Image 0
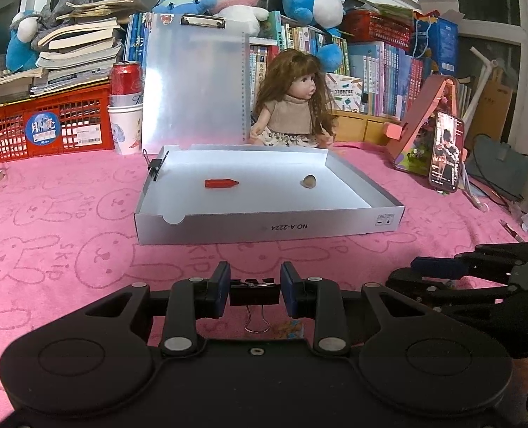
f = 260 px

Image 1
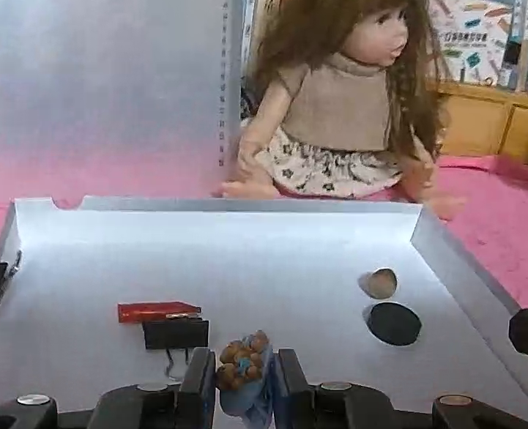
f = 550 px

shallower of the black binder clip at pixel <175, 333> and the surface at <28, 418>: the surface at <28, 418>
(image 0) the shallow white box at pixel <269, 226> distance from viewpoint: 9.9 inches
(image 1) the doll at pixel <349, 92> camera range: 17.6 inches
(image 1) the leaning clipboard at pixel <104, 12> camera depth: 15.7 inches
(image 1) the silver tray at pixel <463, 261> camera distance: 14.1 inches
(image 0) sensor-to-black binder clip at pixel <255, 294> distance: 5.0 inches
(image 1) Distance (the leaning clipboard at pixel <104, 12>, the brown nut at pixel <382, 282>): 11.5 inches
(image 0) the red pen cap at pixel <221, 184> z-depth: 13.6 inches
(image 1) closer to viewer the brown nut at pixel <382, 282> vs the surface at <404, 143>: the brown nut at pixel <382, 282>
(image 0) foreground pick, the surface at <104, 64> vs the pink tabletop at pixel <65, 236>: the pink tabletop at pixel <65, 236>
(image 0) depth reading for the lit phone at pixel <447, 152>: 17.2 inches
